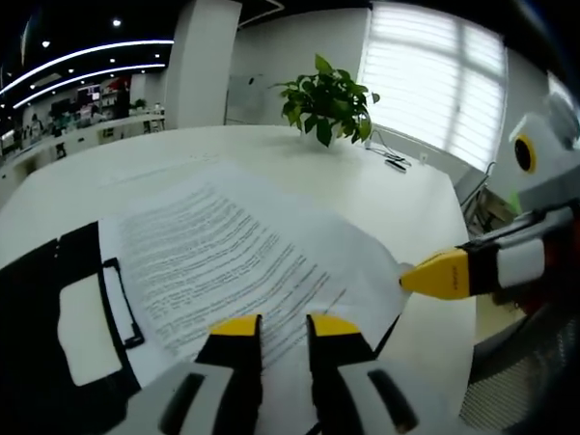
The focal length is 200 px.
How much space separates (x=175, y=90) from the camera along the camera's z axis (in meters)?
1.947

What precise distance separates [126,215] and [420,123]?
2.424 m

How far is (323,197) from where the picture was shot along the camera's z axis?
34.8 centimetres

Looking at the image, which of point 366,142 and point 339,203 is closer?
point 339,203

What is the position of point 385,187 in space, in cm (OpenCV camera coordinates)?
(24.6, -7.8, 47.9)

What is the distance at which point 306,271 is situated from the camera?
165mm

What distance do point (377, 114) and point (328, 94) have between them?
1765 millimetres

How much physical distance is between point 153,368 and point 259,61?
3826mm

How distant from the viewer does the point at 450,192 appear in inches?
26.58

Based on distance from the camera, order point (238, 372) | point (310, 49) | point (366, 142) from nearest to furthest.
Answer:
point (238, 372), point (366, 142), point (310, 49)

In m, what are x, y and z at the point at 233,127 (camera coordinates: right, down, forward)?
(-0.296, -0.472, 0.964)

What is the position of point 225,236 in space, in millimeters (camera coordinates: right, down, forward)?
(-65, 19, 198)

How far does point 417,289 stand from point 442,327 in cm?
10.6

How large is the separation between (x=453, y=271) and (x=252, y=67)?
3870mm

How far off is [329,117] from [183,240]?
0.642m

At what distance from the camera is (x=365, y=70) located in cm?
184.1

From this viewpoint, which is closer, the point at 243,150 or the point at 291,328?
the point at 291,328

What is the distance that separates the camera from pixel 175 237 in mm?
182

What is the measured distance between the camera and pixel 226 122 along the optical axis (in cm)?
344.0

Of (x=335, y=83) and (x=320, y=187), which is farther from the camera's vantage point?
(x=335, y=83)

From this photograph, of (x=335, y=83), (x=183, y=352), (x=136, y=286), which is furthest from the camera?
(x=335, y=83)

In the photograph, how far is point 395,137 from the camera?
1905 millimetres

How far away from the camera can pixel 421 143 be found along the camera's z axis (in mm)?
1745
